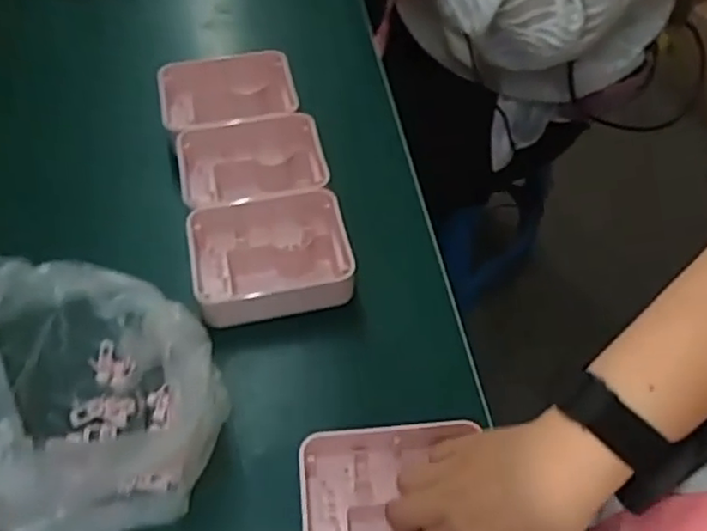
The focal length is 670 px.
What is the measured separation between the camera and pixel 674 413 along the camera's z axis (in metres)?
0.327

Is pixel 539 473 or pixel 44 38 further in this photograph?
pixel 44 38

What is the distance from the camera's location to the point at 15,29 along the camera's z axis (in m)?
1.019

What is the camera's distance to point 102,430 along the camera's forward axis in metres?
0.488

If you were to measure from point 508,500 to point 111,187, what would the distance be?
104.2 centimetres

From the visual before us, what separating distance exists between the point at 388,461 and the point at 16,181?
3.156 ft

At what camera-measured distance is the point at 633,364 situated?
1.104 ft

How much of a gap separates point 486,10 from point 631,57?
10.02 inches

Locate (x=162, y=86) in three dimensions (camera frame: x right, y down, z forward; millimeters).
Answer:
(-186, -175, 659)

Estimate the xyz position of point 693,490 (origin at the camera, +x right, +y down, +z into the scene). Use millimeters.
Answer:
(179, 118, 356)

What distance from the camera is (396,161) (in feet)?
2.724

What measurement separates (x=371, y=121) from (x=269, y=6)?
0.644 ft

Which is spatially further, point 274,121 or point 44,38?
point 44,38

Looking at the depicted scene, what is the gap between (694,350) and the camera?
31.9 centimetres

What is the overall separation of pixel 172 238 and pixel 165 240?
0.046 feet

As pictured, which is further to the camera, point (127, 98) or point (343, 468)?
point (127, 98)

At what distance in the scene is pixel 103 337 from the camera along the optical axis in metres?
0.515

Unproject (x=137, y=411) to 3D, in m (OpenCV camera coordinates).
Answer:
(-0.157, 0.106, 0.491)

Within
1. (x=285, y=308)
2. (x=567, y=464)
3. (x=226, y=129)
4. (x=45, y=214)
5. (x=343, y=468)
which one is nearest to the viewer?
(x=567, y=464)

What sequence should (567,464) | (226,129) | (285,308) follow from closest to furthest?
(567,464) < (285,308) < (226,129)

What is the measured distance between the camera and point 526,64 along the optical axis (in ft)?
2.631

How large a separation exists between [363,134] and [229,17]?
0.211 meters

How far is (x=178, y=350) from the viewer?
465 mm
